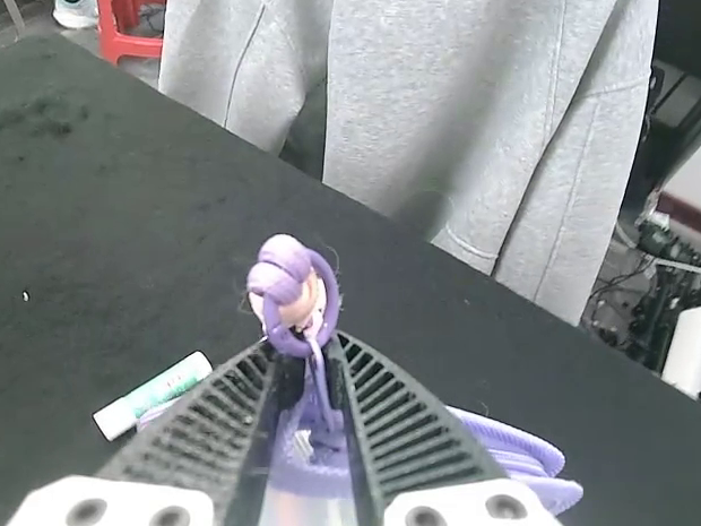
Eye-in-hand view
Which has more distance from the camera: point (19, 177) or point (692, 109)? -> point (692, 109)
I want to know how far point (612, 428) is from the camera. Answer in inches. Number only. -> 16.1
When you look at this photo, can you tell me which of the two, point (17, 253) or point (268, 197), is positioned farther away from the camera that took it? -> point (268, 197)
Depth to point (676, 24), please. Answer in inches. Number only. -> 57.1
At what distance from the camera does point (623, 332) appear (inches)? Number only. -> 54.0
